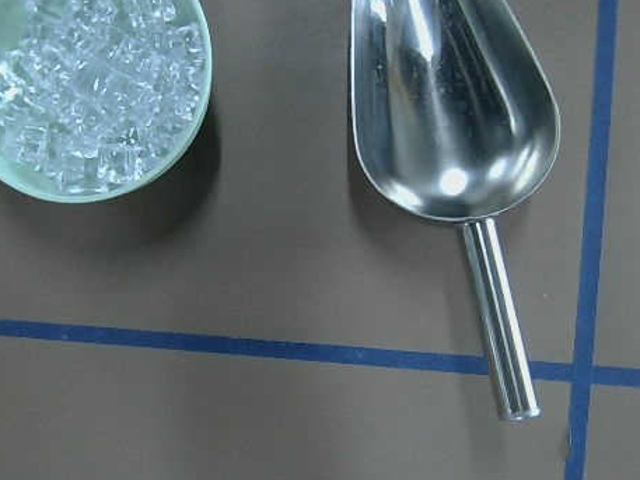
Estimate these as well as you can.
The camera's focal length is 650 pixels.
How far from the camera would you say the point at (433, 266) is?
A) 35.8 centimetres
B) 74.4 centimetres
A
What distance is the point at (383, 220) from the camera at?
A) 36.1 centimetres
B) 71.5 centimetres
A
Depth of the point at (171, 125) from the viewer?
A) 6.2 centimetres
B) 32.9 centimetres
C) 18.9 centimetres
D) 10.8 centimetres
B
